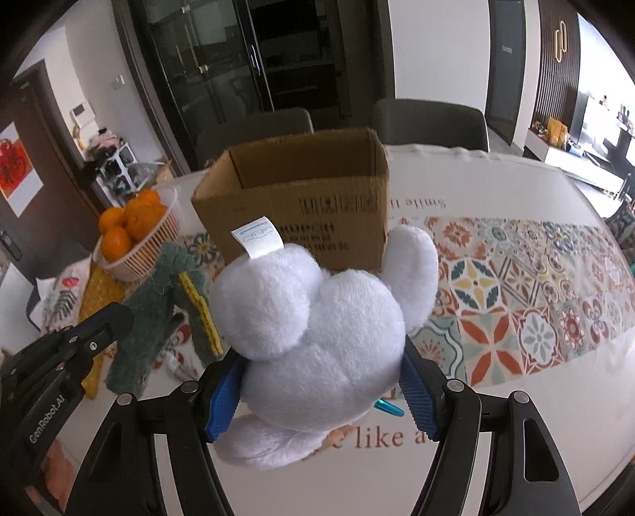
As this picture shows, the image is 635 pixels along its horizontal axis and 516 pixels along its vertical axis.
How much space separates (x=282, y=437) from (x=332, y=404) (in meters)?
0.037

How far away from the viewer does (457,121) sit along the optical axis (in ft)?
1.773

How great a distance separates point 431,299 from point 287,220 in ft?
0.674

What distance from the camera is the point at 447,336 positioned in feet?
0.898

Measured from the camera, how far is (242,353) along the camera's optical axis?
0.082 metres

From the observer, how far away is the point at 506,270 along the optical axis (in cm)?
31.2

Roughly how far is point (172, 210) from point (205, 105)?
1351 mm

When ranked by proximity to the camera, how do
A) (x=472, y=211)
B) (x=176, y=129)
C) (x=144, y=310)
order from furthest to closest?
(x=176, y=129)
(x=472, y=211)
(x=144, y=310)

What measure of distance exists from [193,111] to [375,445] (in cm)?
189.9

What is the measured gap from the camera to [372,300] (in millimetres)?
90

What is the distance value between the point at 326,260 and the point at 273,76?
3.233m

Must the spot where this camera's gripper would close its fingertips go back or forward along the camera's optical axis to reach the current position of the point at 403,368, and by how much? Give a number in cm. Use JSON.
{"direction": "back", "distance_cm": 3.6}

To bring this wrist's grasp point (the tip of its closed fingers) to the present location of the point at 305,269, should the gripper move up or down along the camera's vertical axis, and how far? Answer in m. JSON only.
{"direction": "up", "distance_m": 0.038}

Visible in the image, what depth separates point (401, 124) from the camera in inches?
22.52

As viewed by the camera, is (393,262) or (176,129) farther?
(176,129)

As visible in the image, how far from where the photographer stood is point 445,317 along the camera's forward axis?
0.290 metres

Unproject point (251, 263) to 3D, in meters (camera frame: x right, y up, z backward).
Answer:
(-0.024, 0.003, -0.082)

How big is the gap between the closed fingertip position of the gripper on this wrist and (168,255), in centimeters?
11.7

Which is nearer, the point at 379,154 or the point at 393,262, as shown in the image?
the point at 393,262

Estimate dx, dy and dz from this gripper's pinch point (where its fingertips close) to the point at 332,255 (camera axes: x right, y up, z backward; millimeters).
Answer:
(14, 60, -194)

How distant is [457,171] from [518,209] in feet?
0.570

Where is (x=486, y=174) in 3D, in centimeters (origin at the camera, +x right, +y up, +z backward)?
(40.9, 24.5, -46.7)

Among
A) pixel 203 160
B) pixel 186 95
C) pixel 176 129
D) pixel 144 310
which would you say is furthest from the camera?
pixel 176 129

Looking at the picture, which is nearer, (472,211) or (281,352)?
(281,352)

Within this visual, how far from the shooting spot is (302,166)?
365 mm

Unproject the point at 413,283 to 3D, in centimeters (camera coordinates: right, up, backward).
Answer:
(4.1, -0.4, -10.4)

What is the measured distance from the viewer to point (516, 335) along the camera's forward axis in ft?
0.823
